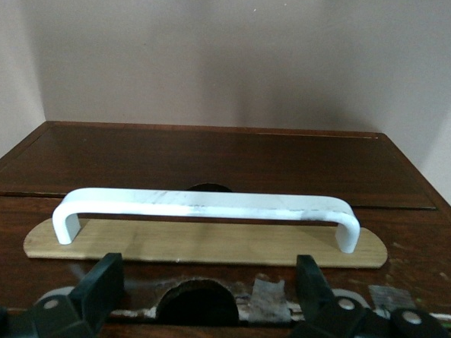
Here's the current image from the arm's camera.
from the fingertips, is the white handle under 29 mm away
Answer yes or no.
Answer: No
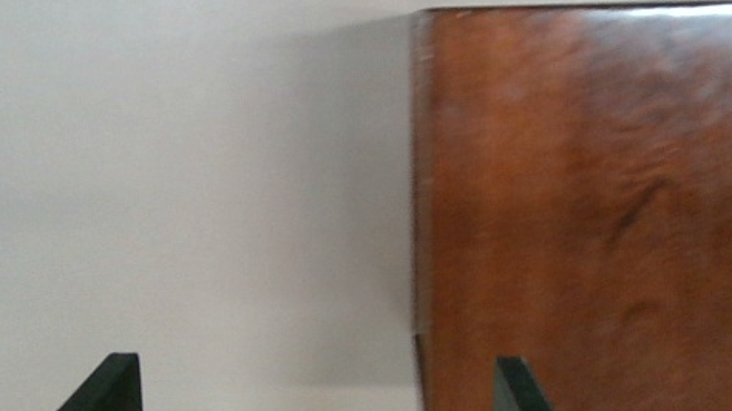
from the fingertips, is the block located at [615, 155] under 200 mm away
Answer yes or no.
Answer: No
